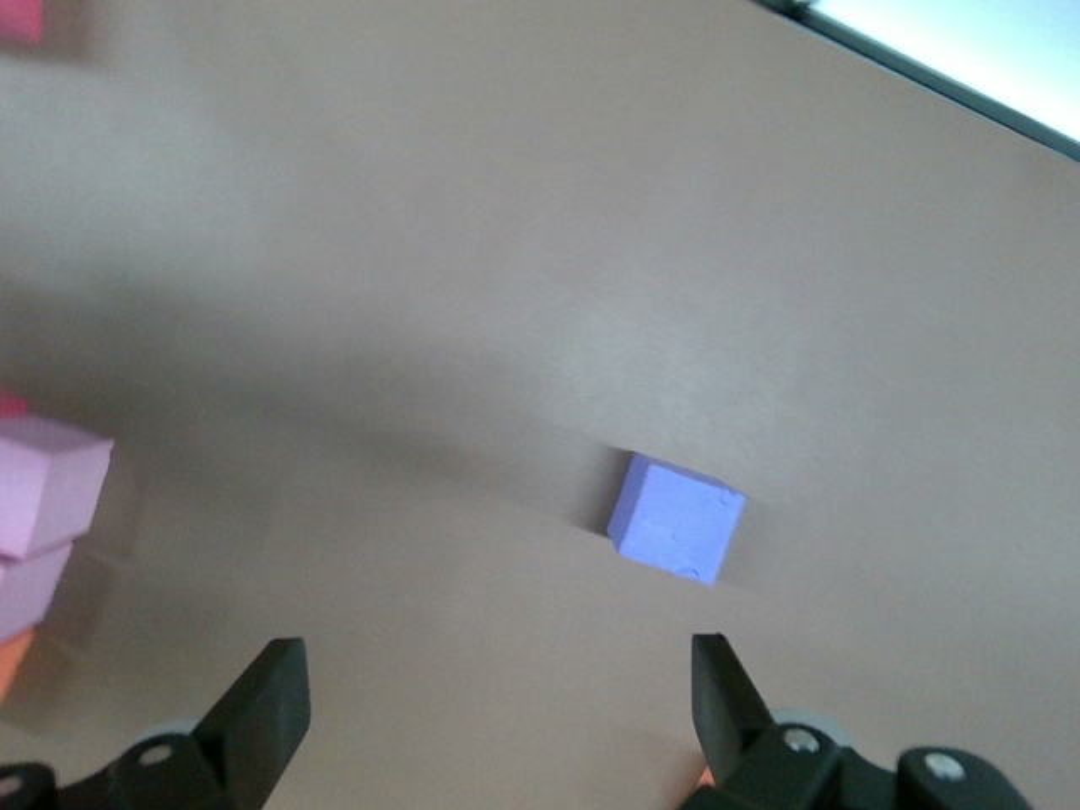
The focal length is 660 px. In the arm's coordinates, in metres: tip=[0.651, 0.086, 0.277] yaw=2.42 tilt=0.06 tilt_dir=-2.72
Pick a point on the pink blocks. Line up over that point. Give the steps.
Pink blocks: pixel (48, 507)
Going straight down, the gripper lands at: (513, 470)
Offset right in the image ~ -0.278 m
Offset up in the image ~ -0.011 m
Image right, in the arm's axes = (cos(yaw), sin(yaw)) = (cos(2.42), sin(2.42)) = (-0.751, 0.661)
Image up, in the arm's axes = (-sin(yaw), cos(yaw)) = (-0.661, -0.751)
Move = offset right * image right + offset up * image up = -0.278 * (-0.751, 0.661) + (-0.011) * (-0.661, -0.751) = (0.216, -0.175) m
Target = tip + move = (0.651, 0.086) + (0.216, -0.175) = (0.867, -0.089) m
Distance to move = sqrt(0.216**2 + (-0.175)**2) = 0.278 m
Lined up before the move (within 0.02 m)? 0.278 >= 0.02, so no
